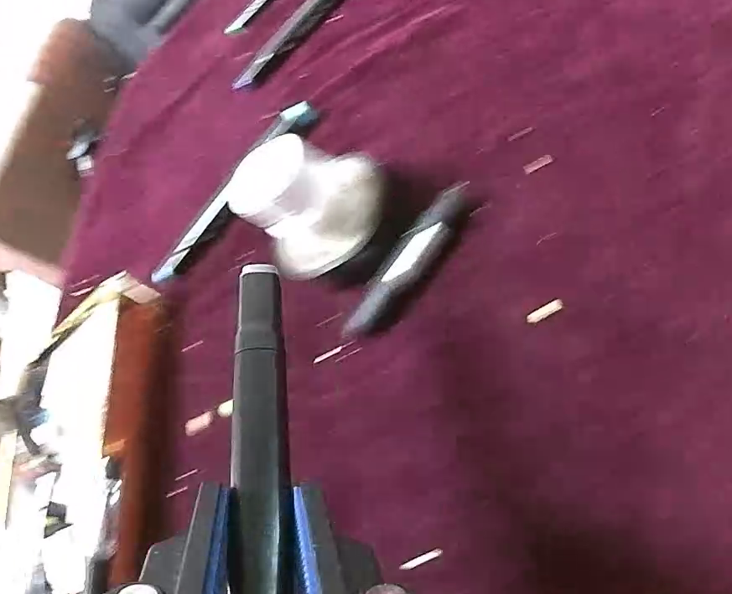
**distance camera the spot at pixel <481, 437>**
About 16 centimetres

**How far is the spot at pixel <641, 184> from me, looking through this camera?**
About 15 centimetres

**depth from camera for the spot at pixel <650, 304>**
About 14 centimetres

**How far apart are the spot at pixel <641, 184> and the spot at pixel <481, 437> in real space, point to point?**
About 10 centimetres

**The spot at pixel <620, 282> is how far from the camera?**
About 15 centimetres

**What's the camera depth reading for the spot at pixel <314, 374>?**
About 22 centimetres

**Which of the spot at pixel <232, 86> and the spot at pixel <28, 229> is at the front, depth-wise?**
The spot at pixel <232, 86>

